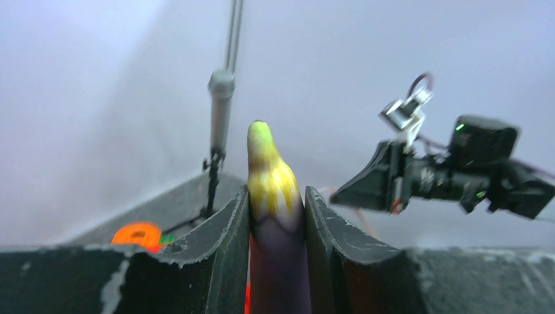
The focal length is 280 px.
<question>Need the closer of the spot at pixel (161, 156) and the spot at pixel (527, 47) to the camera.</question>
<answer>The spot at pixel (527, 47)</answer>
<question>Distance from camera to the spot at pixel (525, 71) minus distance to the spot at pixel (540, 256): what is it?</question>
<answer>22.7 inches</answer>
<question>Could you work out the distance between the spot at pixel (540, 256) and the spot at pixel (527, 47)?</question>
<answer>31.0 inches</answer>
<question>please estimate depth for the spot at pixel (21, 122)</question>
<answer>19.5 inches</answer>
<question>Estimate how far from the lens the spot at pixel (47, 184) is.</question>
<answer>22.3 inches</answer>
<question>please estimate depth for the spot at pixel (89, 123)</question>
<answer>23.7 inches</answer>
<question>In three-dimensional space, how far apart are the spot at pixel (161, 156) and the spot at pixel (21, 122)?</question>
<answer>13.5 inches</answer>
